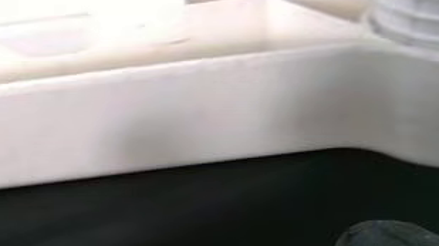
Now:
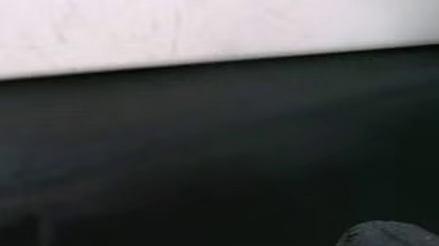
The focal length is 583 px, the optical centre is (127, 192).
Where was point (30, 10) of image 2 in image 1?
out of view
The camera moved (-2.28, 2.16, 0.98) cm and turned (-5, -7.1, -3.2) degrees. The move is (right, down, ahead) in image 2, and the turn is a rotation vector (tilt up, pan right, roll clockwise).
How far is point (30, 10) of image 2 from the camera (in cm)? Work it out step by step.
In image 1: out of view, so can't triangulate
Depth by eye ≈ 19.0 cm
